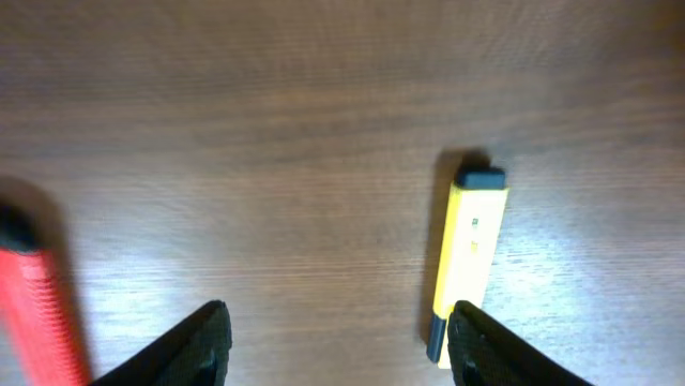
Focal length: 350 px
wrist image vertical delta from the gripper axis to the yellow marker seen at 478,191: 0.004 m up.
L/R of the yellow marker seen at 478,191 w.r.t. gripper: Right.
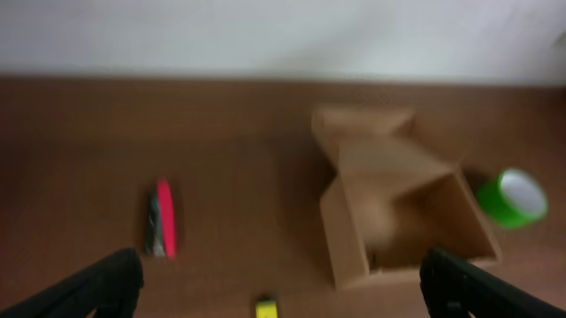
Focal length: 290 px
wrist image vertical delta from the gripper axis to the yellow marker seen at 270,305: 0.251 m down.
L/R of the yellow marker seen at 270,305 w.r.t. gripper: Left.
